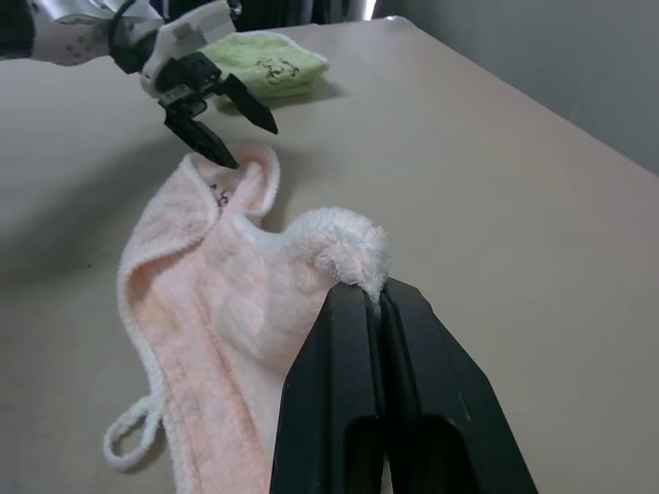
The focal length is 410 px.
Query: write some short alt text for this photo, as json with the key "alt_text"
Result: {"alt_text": "a black gripper pinching a pink towel, with another robot arm and a folded green towel behind it"}
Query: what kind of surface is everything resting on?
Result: it's a plain, smooth, pale beige-grey surface that looks like a tabletop.
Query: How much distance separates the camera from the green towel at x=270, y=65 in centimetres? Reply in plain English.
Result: The estimated depth of the green towel at x=270, y=65 from the camera is 52.9 centimetres.
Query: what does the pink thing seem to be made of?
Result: soft, fluffy fabric
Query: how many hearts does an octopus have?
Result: an octopus has three hearts.
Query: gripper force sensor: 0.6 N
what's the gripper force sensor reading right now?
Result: the gripper force sensor reads 0.6 N.
